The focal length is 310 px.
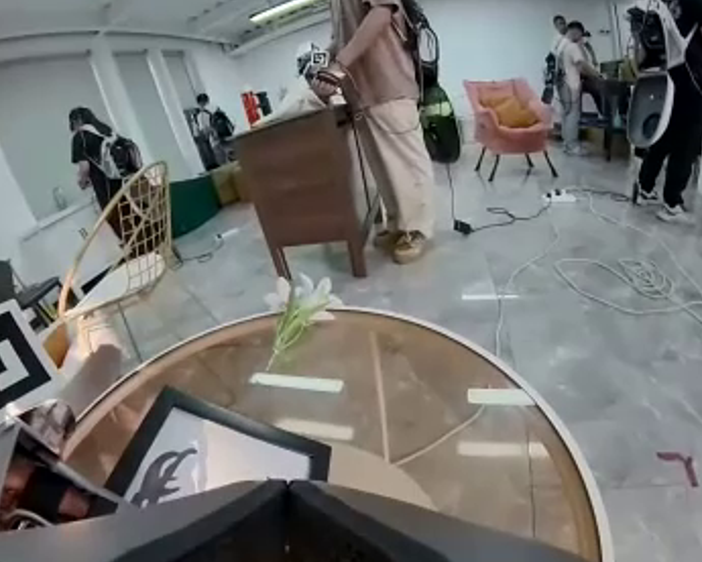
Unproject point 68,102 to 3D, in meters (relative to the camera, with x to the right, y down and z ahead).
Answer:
(-3.021, -2.207, 2.405)

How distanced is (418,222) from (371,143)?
1.425 ft

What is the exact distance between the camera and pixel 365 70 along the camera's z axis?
1224mm

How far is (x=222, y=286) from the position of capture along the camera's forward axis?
1.75 m

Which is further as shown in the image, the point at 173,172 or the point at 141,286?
the point at 173,172

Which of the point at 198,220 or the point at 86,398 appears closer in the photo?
the point at 86,398

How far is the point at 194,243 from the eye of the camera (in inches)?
110.69

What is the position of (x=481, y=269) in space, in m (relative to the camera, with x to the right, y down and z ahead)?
(0.584, -0.058, 1.388)

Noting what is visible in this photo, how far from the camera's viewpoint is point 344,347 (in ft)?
1.33

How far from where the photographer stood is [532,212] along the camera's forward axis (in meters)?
1.89

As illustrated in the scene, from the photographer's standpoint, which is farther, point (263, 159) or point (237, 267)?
point (237, 267)

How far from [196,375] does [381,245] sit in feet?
4.83

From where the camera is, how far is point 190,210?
130.89 inches

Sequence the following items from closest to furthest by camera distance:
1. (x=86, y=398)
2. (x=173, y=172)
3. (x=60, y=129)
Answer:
(x=86, y=398)
(x=60, y=129)
(x=173, y=172)

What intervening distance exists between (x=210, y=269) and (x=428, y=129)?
1619 mm

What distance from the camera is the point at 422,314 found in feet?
3.85

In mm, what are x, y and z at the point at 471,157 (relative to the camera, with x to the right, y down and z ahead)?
(1445, -1468, 3639)

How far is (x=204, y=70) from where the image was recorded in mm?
4365

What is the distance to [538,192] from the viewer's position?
2.22 metres

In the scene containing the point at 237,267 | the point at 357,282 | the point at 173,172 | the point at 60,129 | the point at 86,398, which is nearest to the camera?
the point at 86,398

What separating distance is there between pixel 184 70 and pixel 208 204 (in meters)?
2.65

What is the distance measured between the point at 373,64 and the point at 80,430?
4.962 ft

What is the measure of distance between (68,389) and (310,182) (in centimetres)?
120.1
